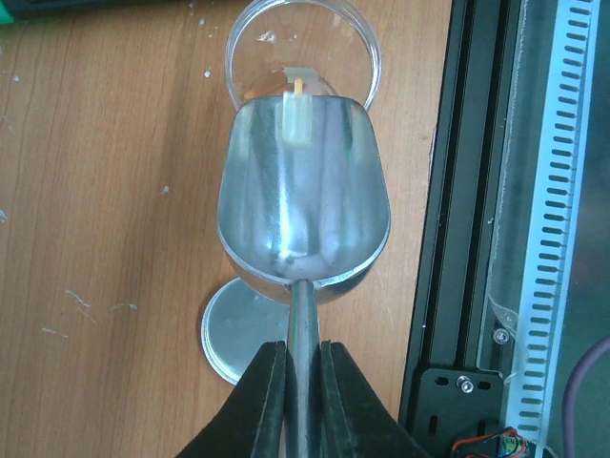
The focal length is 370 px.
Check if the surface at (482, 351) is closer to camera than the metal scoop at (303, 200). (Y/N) N
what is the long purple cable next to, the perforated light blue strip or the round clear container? the purple cable is next to the perforated light blue strip.
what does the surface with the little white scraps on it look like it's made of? it looks like it's made of wood or a wood-look laminate.
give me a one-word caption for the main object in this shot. scoop
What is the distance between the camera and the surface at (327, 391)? 6.8 centimetres
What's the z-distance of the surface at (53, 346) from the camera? 27.4 centimetres
